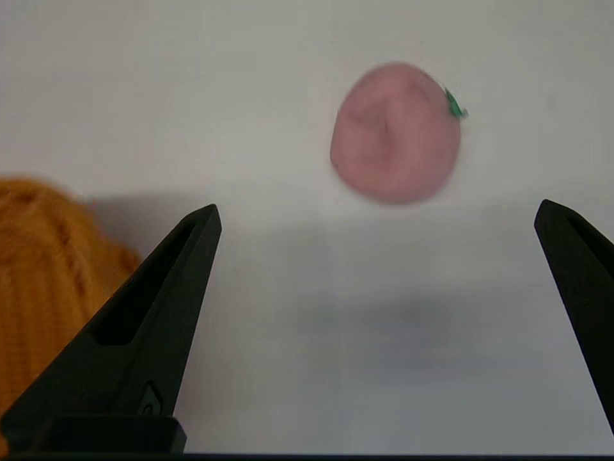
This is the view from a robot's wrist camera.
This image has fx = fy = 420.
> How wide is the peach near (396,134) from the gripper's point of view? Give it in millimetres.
79 millimetres
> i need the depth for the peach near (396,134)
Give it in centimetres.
Around 24.7 centimetres.
